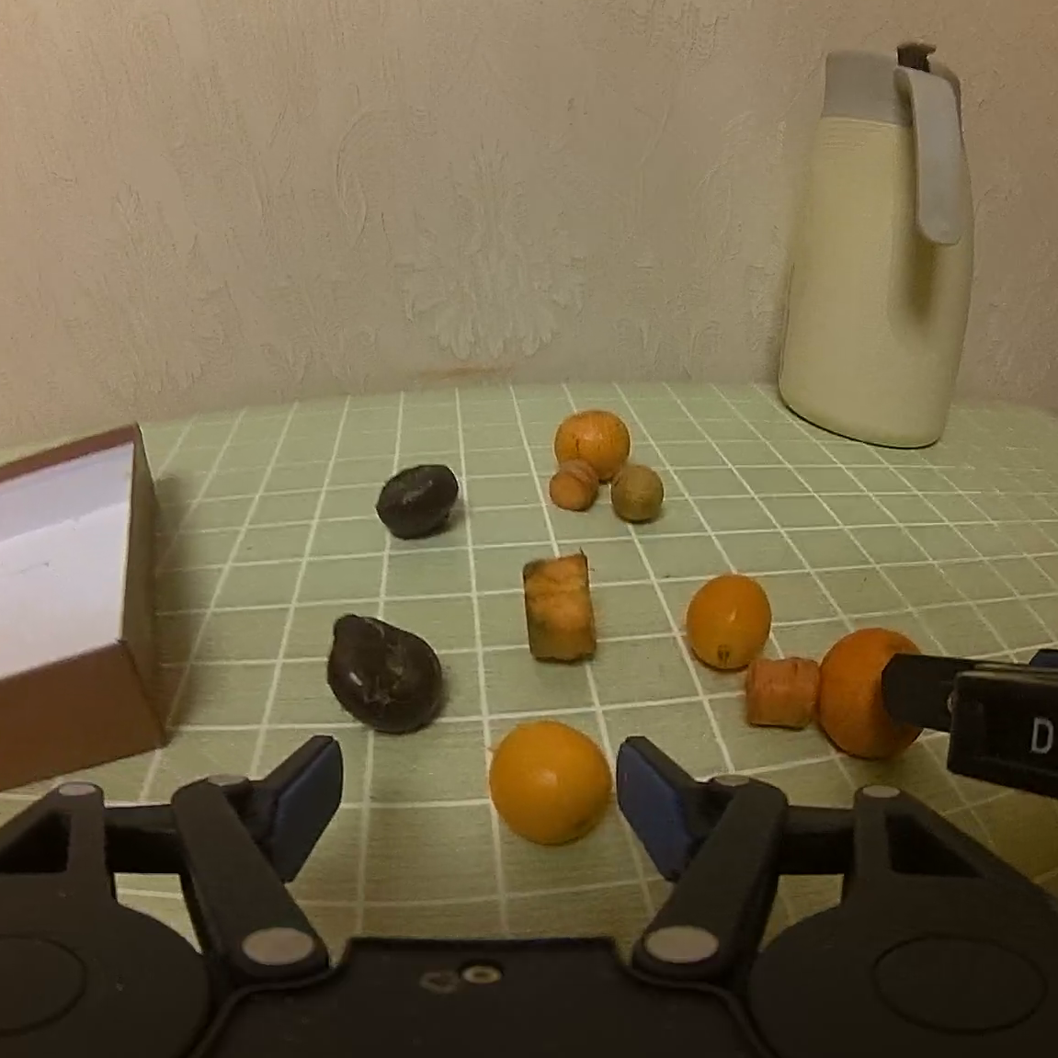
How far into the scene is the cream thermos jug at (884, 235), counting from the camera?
About 31.5 centimeters
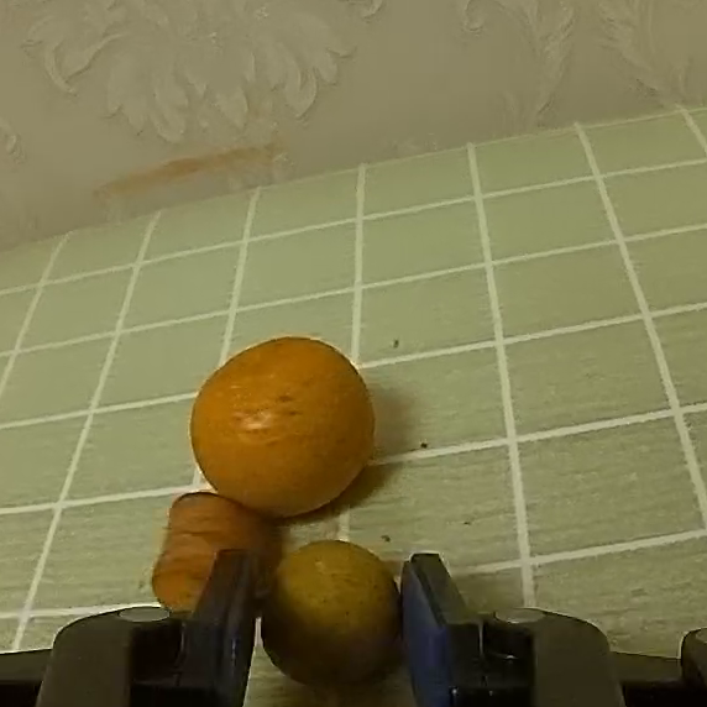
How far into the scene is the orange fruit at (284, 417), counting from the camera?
About 18.0 centimeters
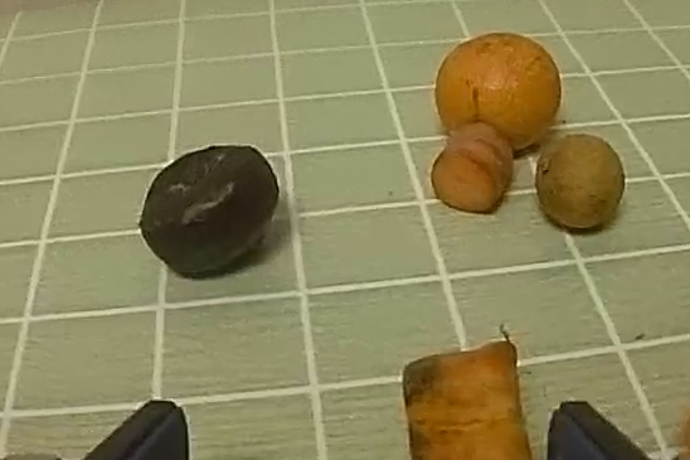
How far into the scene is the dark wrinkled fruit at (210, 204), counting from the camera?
About 23.7 centimeters
